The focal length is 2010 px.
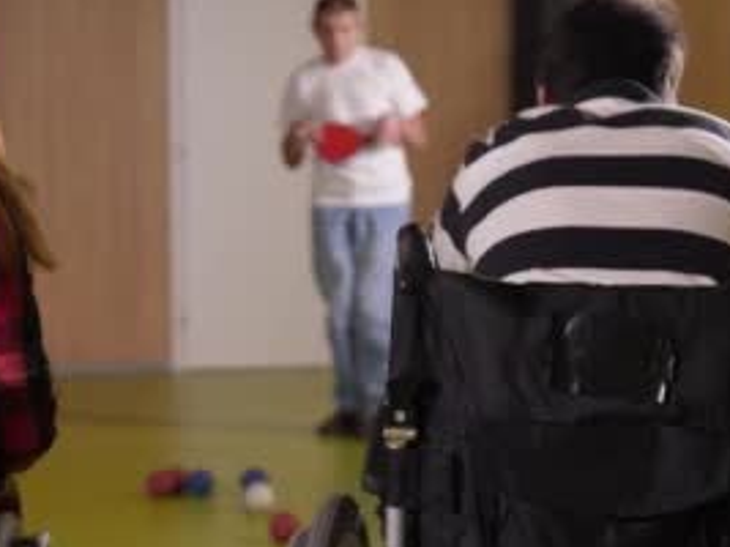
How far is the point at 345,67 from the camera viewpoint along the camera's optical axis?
6.65 meters

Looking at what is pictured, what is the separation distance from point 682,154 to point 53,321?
263 inches

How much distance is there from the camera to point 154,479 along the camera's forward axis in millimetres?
5359

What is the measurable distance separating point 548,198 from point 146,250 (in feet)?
21.6

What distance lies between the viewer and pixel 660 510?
203 cm

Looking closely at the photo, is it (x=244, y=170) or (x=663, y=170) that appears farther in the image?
(x=244, y=170)

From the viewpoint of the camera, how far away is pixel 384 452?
2118mm

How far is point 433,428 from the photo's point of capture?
83.6 inches

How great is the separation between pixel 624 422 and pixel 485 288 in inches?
7.6

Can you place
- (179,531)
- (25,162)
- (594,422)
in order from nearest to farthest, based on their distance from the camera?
(594,422) < (179,531) < (25,162)

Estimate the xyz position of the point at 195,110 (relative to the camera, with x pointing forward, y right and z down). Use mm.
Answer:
(8631, -731, -702)

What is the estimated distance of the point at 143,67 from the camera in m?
8.59

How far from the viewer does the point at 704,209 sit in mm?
2119

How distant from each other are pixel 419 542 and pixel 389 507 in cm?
5

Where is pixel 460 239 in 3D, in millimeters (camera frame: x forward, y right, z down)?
(2255, 106, -38)

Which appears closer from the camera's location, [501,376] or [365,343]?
[501,376]

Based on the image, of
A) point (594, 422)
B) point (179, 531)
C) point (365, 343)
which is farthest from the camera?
point (365, 343)

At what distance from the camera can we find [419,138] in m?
6.50

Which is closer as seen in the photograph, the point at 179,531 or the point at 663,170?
the point at 663,170

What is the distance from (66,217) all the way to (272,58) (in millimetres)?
1119

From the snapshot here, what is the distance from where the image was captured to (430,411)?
83.8 inches

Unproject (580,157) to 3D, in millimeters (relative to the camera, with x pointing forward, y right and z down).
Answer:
(2160, 230, -124)

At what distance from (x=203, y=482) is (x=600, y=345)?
340cm
